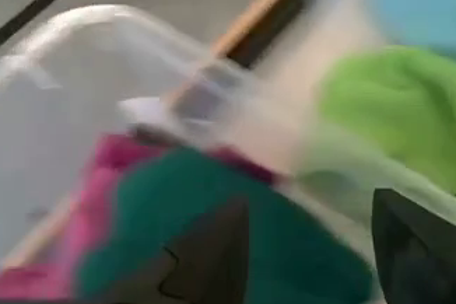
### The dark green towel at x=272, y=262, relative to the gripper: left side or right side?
left

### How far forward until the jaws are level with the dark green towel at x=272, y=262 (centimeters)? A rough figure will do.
Estimated 4 centimeters.

